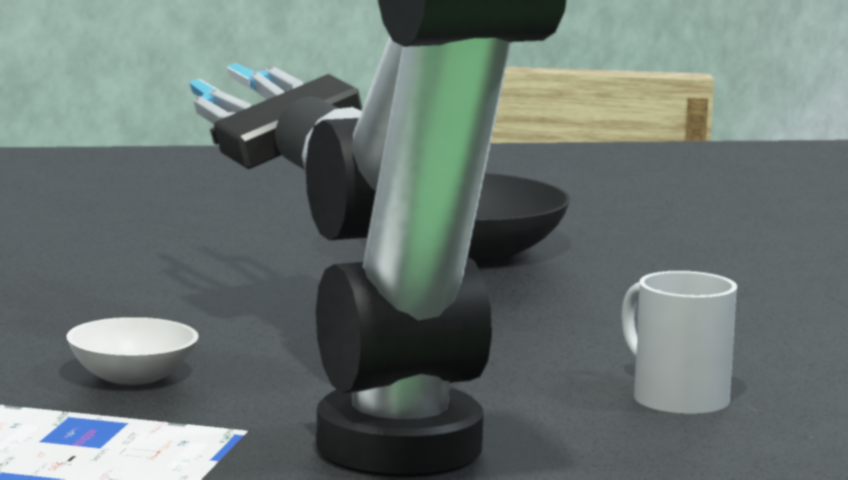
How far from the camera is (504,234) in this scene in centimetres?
230.0

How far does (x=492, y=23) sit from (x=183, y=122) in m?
3.842

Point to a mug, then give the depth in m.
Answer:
(681, 340), 1.925 m

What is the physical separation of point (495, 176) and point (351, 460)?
2.350 feet

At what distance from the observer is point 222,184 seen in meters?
2.620

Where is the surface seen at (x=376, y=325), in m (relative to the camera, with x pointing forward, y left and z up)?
(1.759, 0.032, -0.058)

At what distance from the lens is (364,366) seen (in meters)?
1.763

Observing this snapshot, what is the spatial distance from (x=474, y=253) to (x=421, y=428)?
21.84 inches

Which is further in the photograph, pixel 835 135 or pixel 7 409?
pixel 835 135

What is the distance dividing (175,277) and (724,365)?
0.554 metres

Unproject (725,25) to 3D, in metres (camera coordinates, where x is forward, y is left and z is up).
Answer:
(6.585, -0.766, 0.545)

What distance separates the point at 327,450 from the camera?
5.916 ft

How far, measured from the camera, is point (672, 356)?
1930mm

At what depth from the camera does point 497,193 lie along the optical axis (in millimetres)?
2457

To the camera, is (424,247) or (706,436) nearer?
(424,247)

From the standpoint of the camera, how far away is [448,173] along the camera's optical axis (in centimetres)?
170.4

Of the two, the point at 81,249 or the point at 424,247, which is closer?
the point at 424,247

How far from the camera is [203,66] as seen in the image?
544.4 cm
